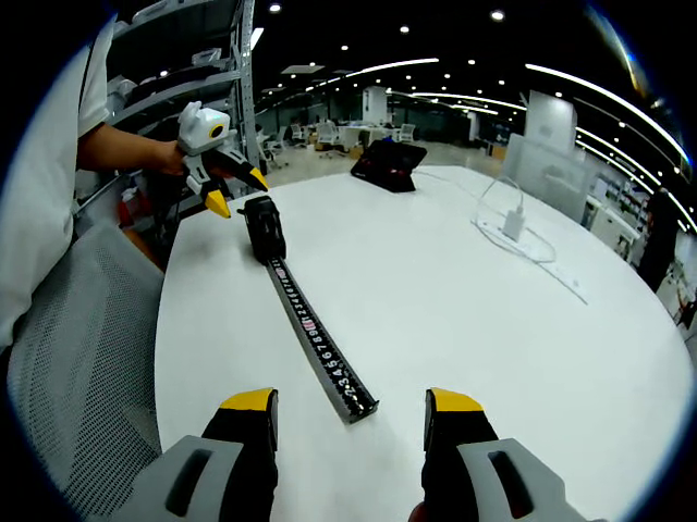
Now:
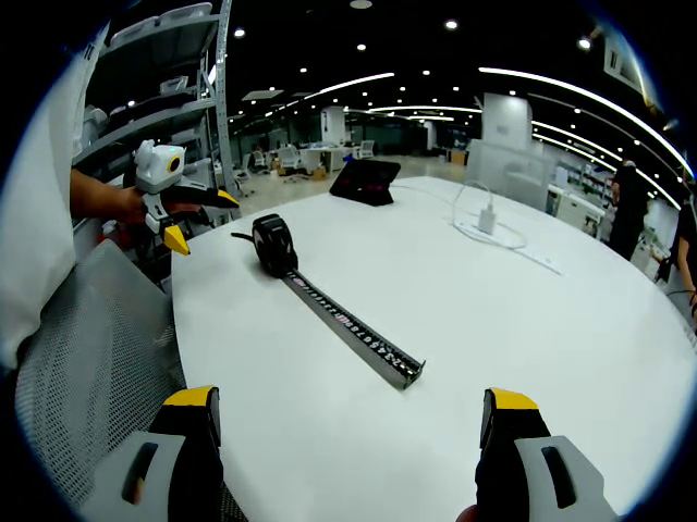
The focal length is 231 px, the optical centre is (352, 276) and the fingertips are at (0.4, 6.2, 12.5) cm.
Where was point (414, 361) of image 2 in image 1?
[369, 396]
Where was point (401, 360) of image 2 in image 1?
[355, 390]
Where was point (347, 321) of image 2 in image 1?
[313, 328]
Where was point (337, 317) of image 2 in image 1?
[303, 321]
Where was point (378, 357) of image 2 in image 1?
[330, 380]
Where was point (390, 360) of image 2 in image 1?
[343, 387]
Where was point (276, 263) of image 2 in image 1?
[262, 249]
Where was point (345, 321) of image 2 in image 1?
[311, 328]
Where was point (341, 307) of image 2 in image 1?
[312, 309]
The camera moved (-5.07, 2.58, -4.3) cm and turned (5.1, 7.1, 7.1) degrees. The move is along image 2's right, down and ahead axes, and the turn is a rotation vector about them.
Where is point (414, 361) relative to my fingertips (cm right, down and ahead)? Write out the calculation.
In image 1: (369, 396)
Lens distortion: small
Corrected for the turn = (369, 396) rotated by (-5.1, -7.1, -7.1) degrees = (357, 421)
Parallax in y = 421 − 361 = 60 px
Pixels from centre = 421 − 276 = 145 px
Depth = (focal length × move down − pixels from centre × move ahead) ÷ parallax = (231 × 2.58 − 145 × (-4.3)) ÷ 60 = (595.98 − (-623.5)) ÷ 60 = 1219.48 ÷ 60 = 20.3 cm
Right of the camera ≈ 5.9 cm
Down from the camera ≈ 8.1 cm
From the fingertips = (right, down, depth) − fingertips = (5.9, 8.1, 20.3) − (0.4, 6.2, 12.5) = (5.5, 1.9, 7.8) cm
Is that point where the fingertips would close? no
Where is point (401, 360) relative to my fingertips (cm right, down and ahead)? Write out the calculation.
In image 1: (355, 390)
Lens distortion: small
Corrected for the turn = (355, 390) rotated by (-5.1, -7.1, -7.1) degrees = (342, 418)
Parallax in x = 342 − 401 = -59 px
Pixels from centre = 342 − 352 = -10 px
Depth = (focal length × move right − pixels from centre × move ahead) ÷ parallax = (231 × (-5.07) − (-10) × (-4.3)) ÷ (-59) = (-1171.17 − 43) ÷ (-59) = -1214.17 ÷ (-59) = 20.6 cm
Right of the camera ≈ 4.6 cm
Down from the camera ≈ 7.9 cm
From the fingertips = (right, down, depth) − fingertips = (4.6, 7.9, 20.6) − (0.4, 6.2, 12.5) = (4.2, 1.7, 8.1) cm
Is that point where the fingertips would close? no
